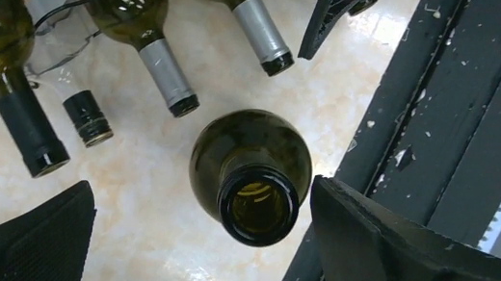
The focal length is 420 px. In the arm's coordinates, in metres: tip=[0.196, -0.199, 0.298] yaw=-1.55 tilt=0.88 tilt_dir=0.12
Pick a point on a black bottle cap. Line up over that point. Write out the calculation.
Black bottle cap: at (82, 108)
Where the gripper would land: (222, 172)
Gap right in the image: about -0.138 m
Gap up in the image: about 0.044 m
Image right, in the arm's axes = (cos(yaw), sin(yaw)) = (cos(-1.55), sin(-1.55)) = (0.021, -1.000)
Image up, in the arm's axes = (-sin(yaw), cos(yaw)) = (1.000, 0.021)
Move = gap right * image right + gap up * image up = -0.138 * (0.021, -1.000) + 0.044 * (1.000, 0.021) = (0.041, 0.139) m
Goal = tip + move = (0.196, -0.199) + (0.041, 0.139) = (0.237, -0.060) m
Length of the move = sqrt(0.041^2 + 0.139^2) = 0.145 m
Lined up before moving (within 0.02 m)? 0.145 >= 0.02, so no
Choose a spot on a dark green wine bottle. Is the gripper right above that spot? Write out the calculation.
Dark green wine bottle: at (127, 12)
Where the gripper would land: (222, 172)
Gap right in the image: about -0.093 m
Gap up in the image: about 0.128 m
Image right, in the arm's axes = (cos(yaw), sin(yaw)) = (cos(-1.55), sin(-1.55)) = (0.021, -1.000)
Image up, in the arm's axes = (-sin(yaw), cos(yaw)) = (1.000, 0.021)
Move = gap right * image right + gap up * image up = -0.093 * (0.021, -1.000) + 0.128 * (1.000, 0.021) = (0.126, 0.096) m
Goal = tip + move = (0.196, -0.199) + (0.126, 0.096) = (0.322, -0.103) m
Length of the move = sqrt(0.126^2 + 0.096^2) = 0.158 m
Lined up (within 0.02 m)? 0.158 >= 0.02, so no
